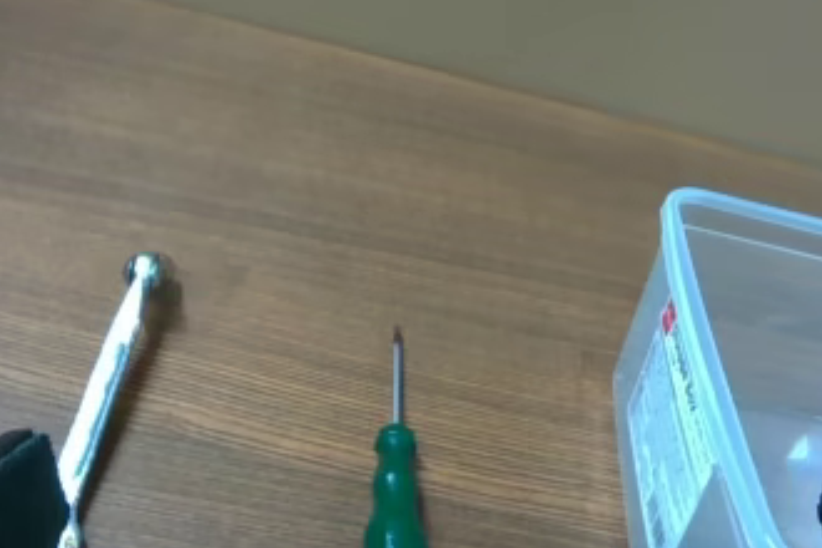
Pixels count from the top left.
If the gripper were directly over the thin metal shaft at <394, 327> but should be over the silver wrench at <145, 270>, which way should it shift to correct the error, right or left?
left

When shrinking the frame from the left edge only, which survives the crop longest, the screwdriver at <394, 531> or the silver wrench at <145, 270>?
the screwdriver

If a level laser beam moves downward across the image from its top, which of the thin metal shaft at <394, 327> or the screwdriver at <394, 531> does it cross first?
the thin metal shaft

